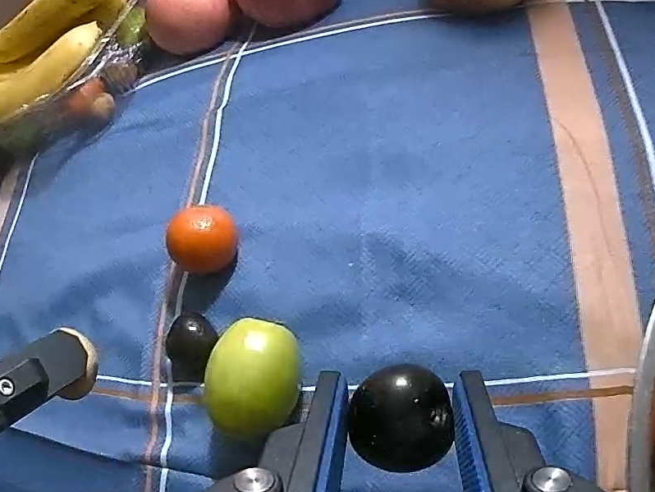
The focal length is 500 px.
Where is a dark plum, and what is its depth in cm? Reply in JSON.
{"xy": [400, 416], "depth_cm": 11.3}
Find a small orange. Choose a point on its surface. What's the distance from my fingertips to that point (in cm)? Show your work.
Where the fingertips would meet: pixel (398, 395), depth ≈ 12.9 cm
Small orange: pixel (201, 238), depth ≈ 22.6 cm
Ahead = object depth - fingertip depth = 22.6 - 12.9 = 9.7 cm
Right of the fingertips ≈ -9.2 cm
Down from the fingertips ≈ -4.5 cm
Total distance = √(ahead² + right² + down²) = √(9.7² + (-9.2)² + (-4.5)²) = 14.1 cm
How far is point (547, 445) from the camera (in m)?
0.17
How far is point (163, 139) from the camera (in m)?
0.30
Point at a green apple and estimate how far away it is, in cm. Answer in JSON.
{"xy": [252, 386], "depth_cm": 18.2}
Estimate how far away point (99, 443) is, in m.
0.22
